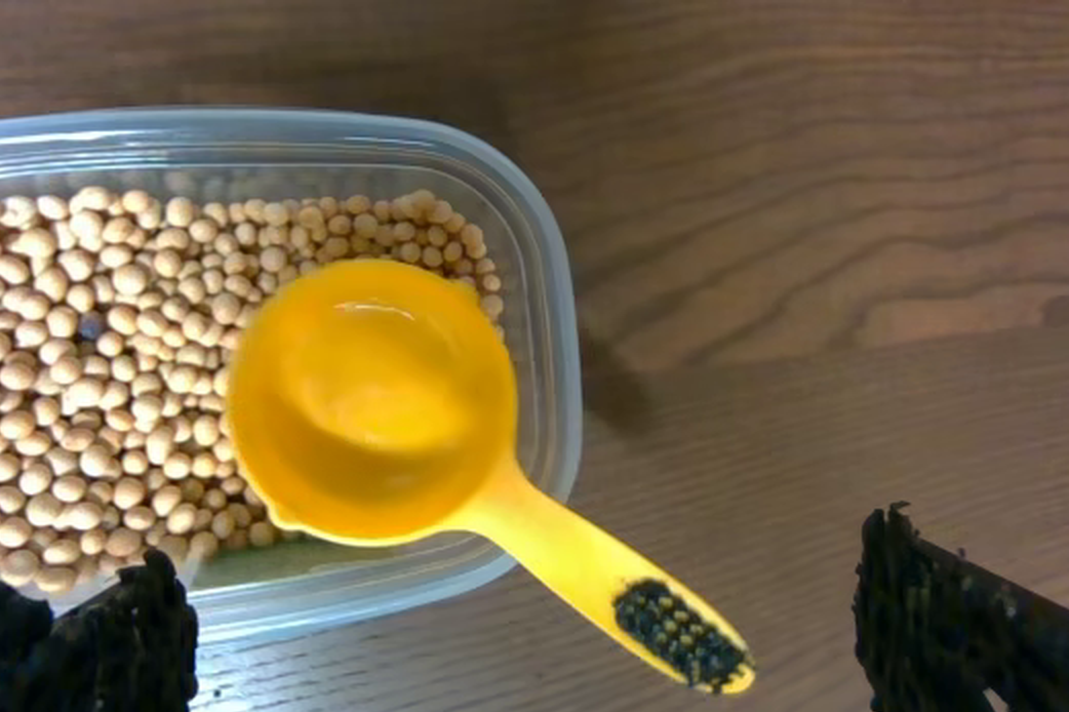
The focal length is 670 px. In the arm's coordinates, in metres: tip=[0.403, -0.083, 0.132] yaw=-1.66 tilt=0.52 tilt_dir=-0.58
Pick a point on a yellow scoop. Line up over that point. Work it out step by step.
Yellow scoop: pixel (374, 392)
Spot straight below the gripper: (437, 528)
Gap right in the picture ≈ -0.014 m
Gap up in the picture ≈ 0.031 m
Picture right, in the arm's axes = (cos(yaw), sin(yaw)) = (cos(-1.66), sin(-1.66)) = (-0.089, -0.996)
Picture up, in the arm's axes = (-sin(yaw), cos(yaw)) = (0.996, -0.089)
Move = gap right × picture right + gap up × picture up = -0.014 × (-0.089, -0.996) + 0.031 × (0.996, -0.089) = (0.032, 0.011) m
Target = tip + move = (0.403, -0.083) + (0.032, 0.011) = (0.435, -0.072) m
Distance to move = √(0.032² + 0.011²) = 0.034 m
Lined up before moving (within 0.02 m)? 0.034 ≥ 0.02, so no
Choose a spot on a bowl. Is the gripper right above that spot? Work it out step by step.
Bowl: pixel (206, 154)
Spot straight below the gripper: (437, 528)
Gap right in the picture ≈ -0.052 m
Gap up in the picture ≈ 0.085 m
Picture right, in the arm's axes = (cos(yaw), sin(yaw)) = (cos(-1.66), sin(-1.66)) = (-0.089, -0.996)
Picture up, in the arm's axes = (-sin(yaw), cos(yaw)) = (0.996, -0.089)
Move = gap right × picture right + gap up × picture up = -0.052 × (-0.089, -0.996) + 0.085 × (0.996, -0.089) = (0.089, 0.044) m
Target = tip + move = (0.403, -0.083) + (0.089, 0.044) = (0.492, -0.039) m
Distance to move = √(0.089² + 0.044²) = 0.099 m
Lined up (within 0.02 m)? 0.099 ≥ 0.02, so no
